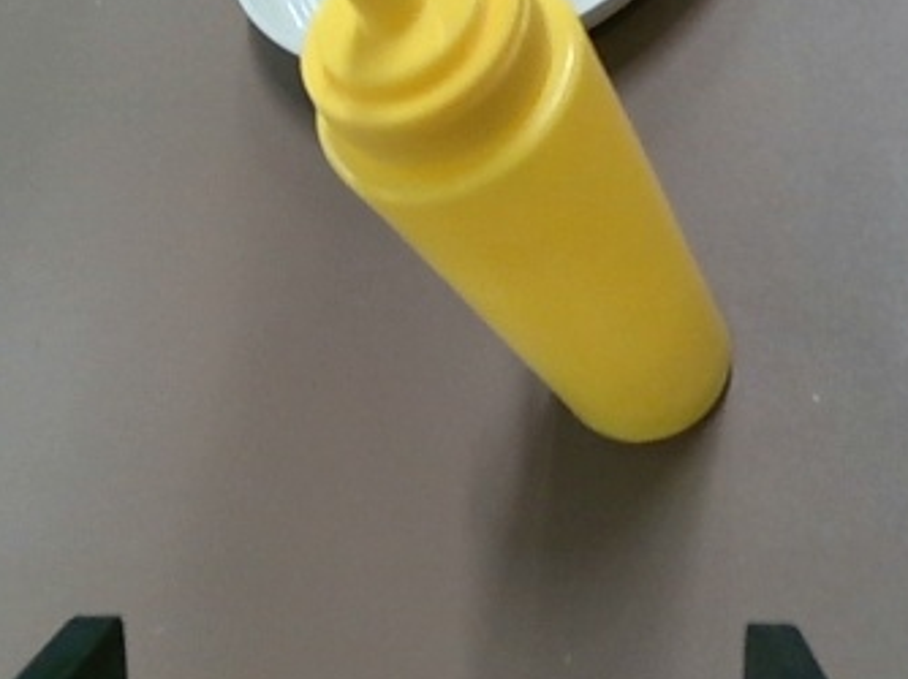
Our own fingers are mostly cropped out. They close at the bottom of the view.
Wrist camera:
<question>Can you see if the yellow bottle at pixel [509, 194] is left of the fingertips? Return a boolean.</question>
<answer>false</answer>
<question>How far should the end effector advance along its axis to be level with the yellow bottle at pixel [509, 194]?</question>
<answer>1.4 cm along the approach axis.</answer>
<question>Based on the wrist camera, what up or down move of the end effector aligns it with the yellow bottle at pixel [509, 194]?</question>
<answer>Around 7.0 cm up, I think.</answer>
